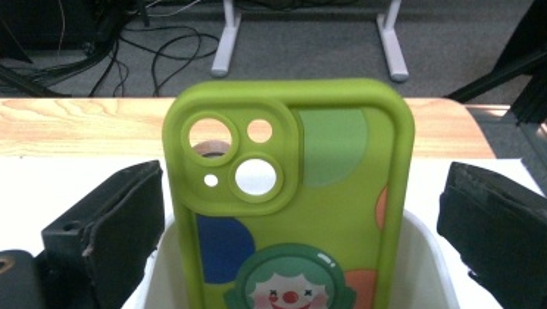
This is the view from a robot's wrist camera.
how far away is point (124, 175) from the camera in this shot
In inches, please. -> 3.1 inches
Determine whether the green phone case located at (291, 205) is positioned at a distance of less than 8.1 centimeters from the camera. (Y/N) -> N
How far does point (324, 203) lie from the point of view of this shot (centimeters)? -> 10.7 centimeters
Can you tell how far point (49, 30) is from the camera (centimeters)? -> 128.2 centimeters
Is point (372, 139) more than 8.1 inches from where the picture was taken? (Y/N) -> N
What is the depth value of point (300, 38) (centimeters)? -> 156.9 centimeters
